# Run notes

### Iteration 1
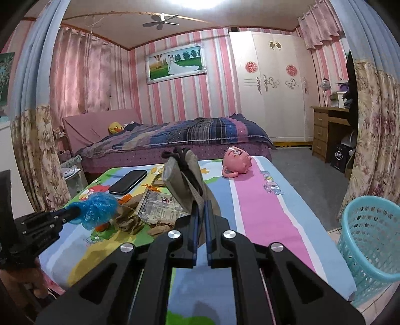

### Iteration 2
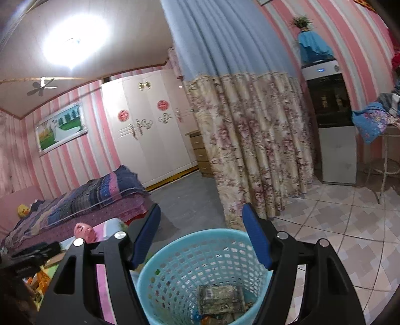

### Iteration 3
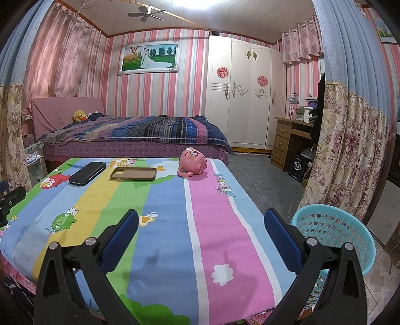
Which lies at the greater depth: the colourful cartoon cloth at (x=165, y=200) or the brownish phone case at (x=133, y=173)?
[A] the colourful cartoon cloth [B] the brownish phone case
B
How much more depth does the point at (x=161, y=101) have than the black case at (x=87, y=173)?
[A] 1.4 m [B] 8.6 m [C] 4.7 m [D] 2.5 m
D
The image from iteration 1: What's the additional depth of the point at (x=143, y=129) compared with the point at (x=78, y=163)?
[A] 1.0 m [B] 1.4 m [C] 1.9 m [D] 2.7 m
A
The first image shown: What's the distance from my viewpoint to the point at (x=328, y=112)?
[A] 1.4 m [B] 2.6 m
A
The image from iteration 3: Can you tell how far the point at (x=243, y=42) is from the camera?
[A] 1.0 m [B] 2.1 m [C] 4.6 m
B
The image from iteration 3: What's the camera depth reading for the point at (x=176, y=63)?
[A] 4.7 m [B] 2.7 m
B
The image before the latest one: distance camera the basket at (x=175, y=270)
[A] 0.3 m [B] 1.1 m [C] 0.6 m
A
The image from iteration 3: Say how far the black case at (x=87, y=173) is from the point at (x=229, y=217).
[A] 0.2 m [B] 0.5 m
B
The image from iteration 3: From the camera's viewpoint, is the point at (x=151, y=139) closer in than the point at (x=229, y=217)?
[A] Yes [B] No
B
